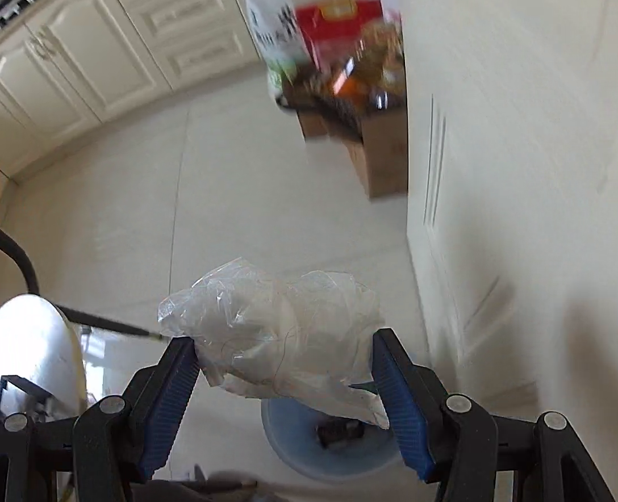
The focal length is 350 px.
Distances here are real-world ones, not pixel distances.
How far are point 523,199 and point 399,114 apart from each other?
0.543 m

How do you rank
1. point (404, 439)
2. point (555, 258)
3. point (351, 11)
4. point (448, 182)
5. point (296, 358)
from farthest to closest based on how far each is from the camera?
point (351, 11) > point (448, 182) > point (555, 258) > point (296, 358) > point (404, 439)

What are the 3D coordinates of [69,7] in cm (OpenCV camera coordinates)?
(-90.3, -94.9, 86.1)

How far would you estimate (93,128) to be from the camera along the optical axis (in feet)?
4.631

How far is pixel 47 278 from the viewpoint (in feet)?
3.681

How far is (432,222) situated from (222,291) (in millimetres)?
515

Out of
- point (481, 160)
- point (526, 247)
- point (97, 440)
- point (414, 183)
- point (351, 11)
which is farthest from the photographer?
point (351, 11)

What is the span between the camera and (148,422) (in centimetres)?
7.0

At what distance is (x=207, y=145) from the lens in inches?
48.50

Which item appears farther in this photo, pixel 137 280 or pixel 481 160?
pixel 137 280

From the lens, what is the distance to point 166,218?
1.106 metres

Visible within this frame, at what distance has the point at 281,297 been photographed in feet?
0.389

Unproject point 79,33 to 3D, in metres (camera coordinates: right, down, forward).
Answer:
(-0.907, -0.881, 0.979)

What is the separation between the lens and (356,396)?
11.7cm

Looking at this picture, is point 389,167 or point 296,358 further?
point 389,167

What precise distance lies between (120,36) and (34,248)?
1.004 m

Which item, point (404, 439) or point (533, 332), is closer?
point (404, 439)

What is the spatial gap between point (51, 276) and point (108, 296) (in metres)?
0.385

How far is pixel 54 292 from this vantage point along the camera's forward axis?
1.081m

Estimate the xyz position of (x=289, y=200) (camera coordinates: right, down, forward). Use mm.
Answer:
(-57, -150, 1026)

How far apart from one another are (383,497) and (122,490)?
2.531ft

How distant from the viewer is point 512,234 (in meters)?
0.271

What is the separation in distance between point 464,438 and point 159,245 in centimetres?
112.1
